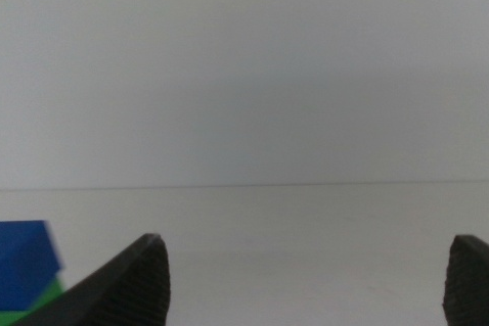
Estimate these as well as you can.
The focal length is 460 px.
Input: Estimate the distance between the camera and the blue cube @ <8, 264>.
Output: around 13.4 in
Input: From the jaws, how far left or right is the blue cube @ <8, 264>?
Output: left by 8.2 in
